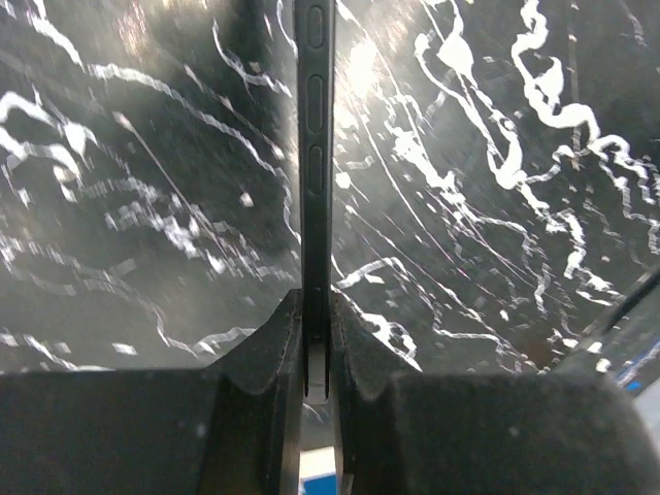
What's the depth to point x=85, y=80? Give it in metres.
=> roughly 0.154m
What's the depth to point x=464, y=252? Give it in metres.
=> roughly 0.249m
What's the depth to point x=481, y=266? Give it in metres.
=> roughly 0.258m
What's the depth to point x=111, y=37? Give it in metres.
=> roughly 0.150m
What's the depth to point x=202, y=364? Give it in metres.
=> roughly 0.230m
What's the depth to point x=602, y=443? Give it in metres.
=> roughly 0.030m
